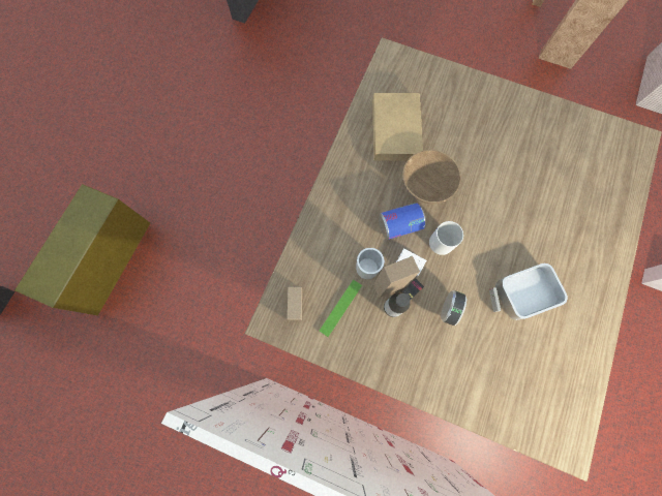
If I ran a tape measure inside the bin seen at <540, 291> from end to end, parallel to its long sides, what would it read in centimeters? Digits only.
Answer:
13.5
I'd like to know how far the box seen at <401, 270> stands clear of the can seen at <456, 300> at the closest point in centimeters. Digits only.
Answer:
11.3
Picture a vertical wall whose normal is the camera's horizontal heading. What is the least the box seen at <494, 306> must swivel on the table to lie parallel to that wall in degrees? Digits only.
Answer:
85
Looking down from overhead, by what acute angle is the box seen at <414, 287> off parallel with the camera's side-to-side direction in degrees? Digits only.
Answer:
43
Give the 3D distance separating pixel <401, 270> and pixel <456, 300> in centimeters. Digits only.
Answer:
20.7
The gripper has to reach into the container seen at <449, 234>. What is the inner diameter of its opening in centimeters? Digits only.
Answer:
6.5
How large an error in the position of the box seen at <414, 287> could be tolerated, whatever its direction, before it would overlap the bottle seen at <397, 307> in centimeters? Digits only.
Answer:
1.2
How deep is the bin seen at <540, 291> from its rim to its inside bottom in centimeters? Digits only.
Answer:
3.9
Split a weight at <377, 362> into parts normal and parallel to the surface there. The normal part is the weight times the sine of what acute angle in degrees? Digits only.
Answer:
90
